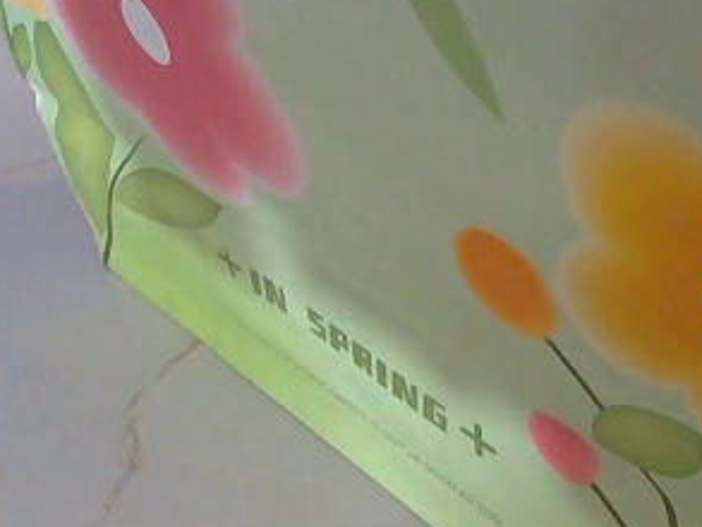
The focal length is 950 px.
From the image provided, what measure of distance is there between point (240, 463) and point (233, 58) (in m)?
0.100

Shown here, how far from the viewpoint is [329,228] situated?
0.144 metres

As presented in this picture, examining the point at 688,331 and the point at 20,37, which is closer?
the point at 688,331

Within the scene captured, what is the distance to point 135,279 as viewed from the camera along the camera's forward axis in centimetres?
24.4

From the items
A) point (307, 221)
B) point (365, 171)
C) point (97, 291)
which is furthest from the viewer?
point (97, 291)

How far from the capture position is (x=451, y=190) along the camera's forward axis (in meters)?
0.114

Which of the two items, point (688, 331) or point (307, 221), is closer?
point (688, 331)

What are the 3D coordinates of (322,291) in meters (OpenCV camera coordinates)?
(-0.005, 0.005, 0.160)

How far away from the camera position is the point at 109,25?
0.531ft

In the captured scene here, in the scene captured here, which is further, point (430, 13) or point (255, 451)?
point (255, 451)

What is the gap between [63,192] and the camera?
294 mm

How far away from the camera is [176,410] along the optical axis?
220 mm

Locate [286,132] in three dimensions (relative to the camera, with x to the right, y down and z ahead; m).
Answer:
(-0.009, -0.018, 0.137)

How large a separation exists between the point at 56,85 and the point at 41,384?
7.5cm

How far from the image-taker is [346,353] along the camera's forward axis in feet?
0.547

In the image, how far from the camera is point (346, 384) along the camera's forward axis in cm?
17.5

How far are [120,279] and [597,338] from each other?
0.175 m

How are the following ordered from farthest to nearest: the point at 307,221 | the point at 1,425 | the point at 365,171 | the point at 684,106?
the point at 1,425 > the point at 307,221 > the point at 365,171 > the point at 684,106

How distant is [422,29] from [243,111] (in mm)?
48

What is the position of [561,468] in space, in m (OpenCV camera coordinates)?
(0.030, 0.029, 0.133)

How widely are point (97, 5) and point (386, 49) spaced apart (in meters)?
0.073

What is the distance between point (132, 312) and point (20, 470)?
0.053 meters

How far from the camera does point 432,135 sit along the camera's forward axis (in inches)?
4.34
